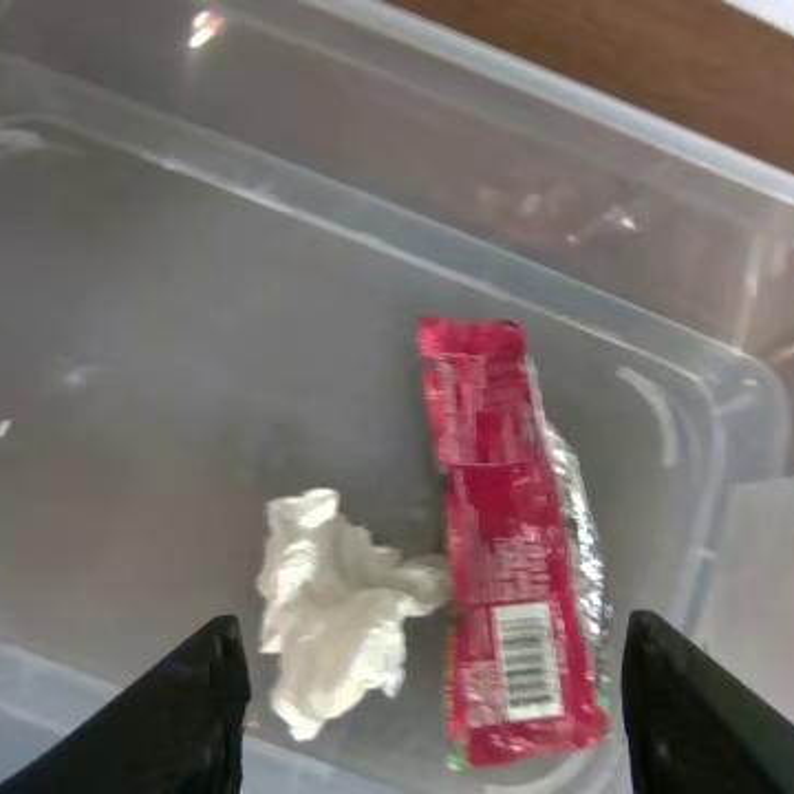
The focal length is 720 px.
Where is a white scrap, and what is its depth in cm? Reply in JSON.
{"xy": [329, 618], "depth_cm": 18.7}
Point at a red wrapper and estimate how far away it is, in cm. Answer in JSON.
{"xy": [492, 541], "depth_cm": 21.4}
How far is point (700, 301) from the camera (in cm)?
25.6
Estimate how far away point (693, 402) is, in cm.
25.7
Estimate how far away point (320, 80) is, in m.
0.236
